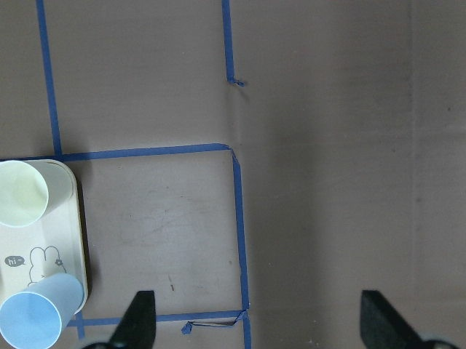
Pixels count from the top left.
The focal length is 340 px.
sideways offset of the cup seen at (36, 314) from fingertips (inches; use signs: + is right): -11.0
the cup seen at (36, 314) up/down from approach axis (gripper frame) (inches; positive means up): -6.3
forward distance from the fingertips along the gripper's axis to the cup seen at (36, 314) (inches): 10.7
